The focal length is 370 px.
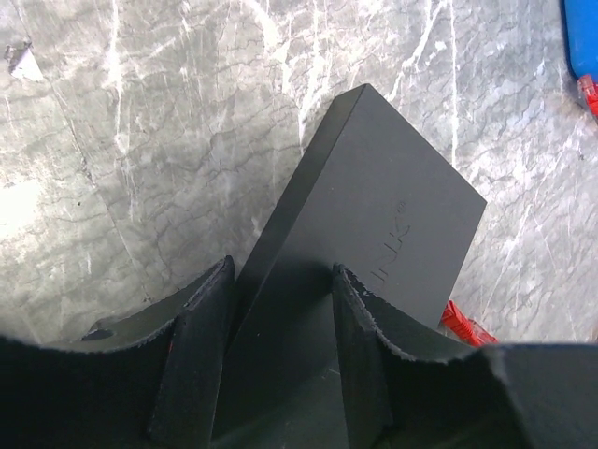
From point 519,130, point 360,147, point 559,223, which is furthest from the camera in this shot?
point 559,223

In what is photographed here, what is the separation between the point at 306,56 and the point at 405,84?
6.2 cm

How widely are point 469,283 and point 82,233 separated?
21.7cm

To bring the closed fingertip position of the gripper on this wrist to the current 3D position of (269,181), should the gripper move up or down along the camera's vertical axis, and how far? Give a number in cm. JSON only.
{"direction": "up", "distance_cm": 3.8}

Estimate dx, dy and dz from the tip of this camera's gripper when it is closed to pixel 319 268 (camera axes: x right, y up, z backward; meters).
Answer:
(0.015, 0.000, -0.001)

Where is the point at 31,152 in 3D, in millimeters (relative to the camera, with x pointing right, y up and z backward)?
(-89, 25, -121)

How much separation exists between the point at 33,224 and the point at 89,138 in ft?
0.113

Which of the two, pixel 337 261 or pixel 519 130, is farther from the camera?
pixel 519 130

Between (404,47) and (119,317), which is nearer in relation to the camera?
(119,317)

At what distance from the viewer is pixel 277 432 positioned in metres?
0.144

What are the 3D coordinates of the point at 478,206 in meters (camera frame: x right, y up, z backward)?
(0.098, 0.011, -0.197)

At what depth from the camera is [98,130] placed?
0.130 metres

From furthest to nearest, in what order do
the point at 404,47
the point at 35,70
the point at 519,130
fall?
1. the point at 519,130
2. the point at 404,47
3. the point at 35,70

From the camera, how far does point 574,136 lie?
0.948ft

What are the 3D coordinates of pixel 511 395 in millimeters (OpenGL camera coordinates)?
(19, -15, -32)

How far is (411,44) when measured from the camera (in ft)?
0.657

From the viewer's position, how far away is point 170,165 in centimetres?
14.3

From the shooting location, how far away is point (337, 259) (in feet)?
0.506

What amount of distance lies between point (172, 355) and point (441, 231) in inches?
5.78

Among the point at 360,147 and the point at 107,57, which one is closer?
the point at 107,57

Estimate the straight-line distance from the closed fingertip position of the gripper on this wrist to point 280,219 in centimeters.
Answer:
2.1

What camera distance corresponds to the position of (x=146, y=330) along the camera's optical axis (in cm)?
7.9

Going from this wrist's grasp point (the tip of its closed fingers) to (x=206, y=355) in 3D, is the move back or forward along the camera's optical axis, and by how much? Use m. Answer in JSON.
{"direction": "back", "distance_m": 0.044}

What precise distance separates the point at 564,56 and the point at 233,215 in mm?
290

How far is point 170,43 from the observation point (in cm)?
14.0

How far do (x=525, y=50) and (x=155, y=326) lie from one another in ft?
0.964

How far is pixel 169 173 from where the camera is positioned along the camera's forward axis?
0.468ft
